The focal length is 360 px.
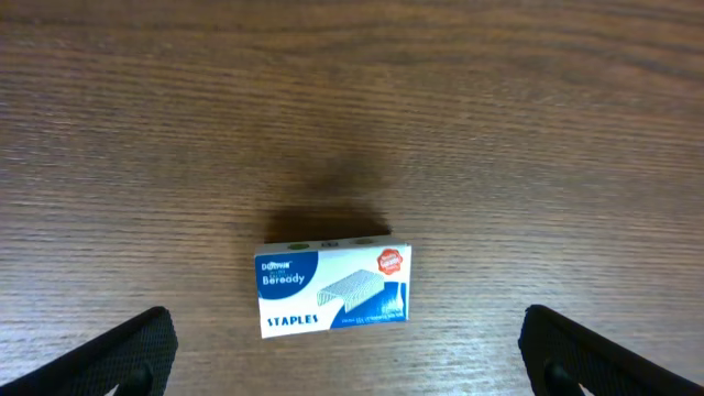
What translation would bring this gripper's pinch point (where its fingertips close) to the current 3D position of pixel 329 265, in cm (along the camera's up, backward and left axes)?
(1.1, -2.5, 0.7)

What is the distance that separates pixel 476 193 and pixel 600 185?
0.187 feet

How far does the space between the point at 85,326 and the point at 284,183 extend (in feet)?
0.285

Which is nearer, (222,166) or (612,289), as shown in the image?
(222,166)

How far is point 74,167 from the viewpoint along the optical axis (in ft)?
0.388

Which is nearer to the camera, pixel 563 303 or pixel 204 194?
pixel 204 194

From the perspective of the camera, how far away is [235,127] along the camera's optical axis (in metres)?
0.125

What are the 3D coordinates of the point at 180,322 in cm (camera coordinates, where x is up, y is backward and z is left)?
(-4.6, -13.1, 6.3)

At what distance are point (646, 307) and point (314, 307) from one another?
157 mm

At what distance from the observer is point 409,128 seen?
5.31 inches

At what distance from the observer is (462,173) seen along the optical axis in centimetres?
14.1

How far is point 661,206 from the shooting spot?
15.8 centimetres

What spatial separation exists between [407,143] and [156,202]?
93 millimetres

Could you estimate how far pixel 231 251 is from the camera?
0.130 metres

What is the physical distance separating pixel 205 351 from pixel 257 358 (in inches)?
0.78

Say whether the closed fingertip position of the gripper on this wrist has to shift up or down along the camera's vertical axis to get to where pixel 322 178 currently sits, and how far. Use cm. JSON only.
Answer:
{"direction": "up", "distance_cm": 4.1}

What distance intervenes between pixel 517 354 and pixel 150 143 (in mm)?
170

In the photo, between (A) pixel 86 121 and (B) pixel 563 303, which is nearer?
(A) pixel 86 121

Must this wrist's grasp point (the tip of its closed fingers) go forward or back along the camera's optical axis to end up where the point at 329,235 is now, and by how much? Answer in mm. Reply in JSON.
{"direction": "forward", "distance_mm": 40}

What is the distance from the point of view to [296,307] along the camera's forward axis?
120 millimetres

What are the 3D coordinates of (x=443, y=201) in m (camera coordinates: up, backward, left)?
(-0.001, -0.141, -0.036)

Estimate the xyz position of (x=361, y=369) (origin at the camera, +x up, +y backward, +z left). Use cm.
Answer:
(-6.9, -14.5, -0.3)

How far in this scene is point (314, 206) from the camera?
133 mm

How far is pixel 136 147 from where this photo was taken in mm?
121

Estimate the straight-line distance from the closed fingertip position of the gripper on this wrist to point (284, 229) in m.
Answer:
0.050
